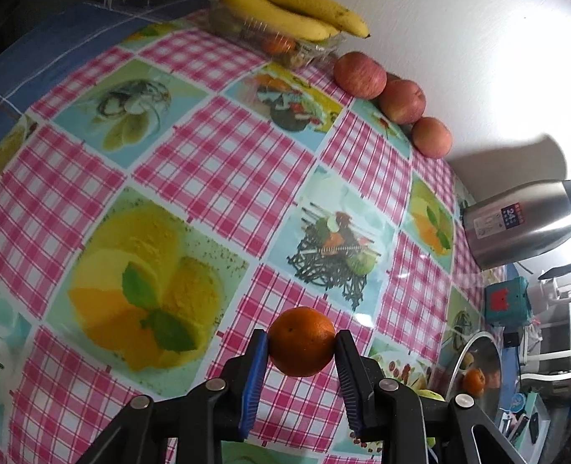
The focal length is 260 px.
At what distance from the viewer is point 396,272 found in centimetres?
24.5

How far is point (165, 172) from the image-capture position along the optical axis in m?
0.177

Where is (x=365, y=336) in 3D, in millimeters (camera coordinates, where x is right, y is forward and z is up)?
(71, 205, -91)

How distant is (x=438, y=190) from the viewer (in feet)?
1.153

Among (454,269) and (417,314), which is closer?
(417,314)

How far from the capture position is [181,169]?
0.602 feet

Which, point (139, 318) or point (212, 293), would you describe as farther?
point (212, 293)

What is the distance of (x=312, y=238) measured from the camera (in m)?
0.214

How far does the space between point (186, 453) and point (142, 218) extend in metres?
0.154

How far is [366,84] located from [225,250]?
0.291 metres

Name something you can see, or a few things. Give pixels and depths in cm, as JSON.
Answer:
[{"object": "small orange", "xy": [303, 341], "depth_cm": 10.6}]

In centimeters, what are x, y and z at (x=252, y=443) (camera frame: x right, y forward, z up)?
(-2.6, 13.4, -14.6)

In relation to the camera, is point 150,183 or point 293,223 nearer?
point 150,183

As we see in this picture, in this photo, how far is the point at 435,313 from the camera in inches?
10.16

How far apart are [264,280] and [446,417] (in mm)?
148

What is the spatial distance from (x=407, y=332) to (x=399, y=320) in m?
0.018

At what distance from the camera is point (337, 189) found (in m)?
0.245

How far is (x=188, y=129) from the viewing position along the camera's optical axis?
0.646ft
